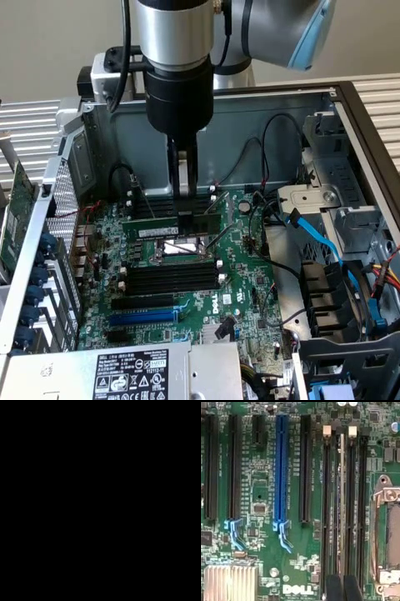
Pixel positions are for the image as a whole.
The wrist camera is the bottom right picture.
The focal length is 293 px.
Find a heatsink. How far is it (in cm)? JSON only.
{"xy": [230, 587], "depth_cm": 25.1}
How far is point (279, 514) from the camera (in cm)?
24.7
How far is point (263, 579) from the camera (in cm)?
25.6
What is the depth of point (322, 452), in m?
0.25
